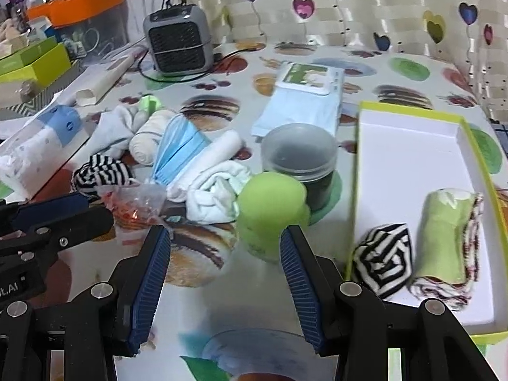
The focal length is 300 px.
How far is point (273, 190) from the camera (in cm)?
21.9
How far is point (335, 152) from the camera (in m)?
0.241
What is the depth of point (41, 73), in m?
0.596
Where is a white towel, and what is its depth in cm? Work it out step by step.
Position in the image: (212, 195)
Endpoints: (205, 223), (227, 161)
Size in the image = sqrt((227 - 205)^2 + (223 - 161)^2) = 66 px
Real size: about 5.8 cm
Distance from the camera = focal length * real size / size in the image = 300 * 5.8 / 66 = 26.4 cm
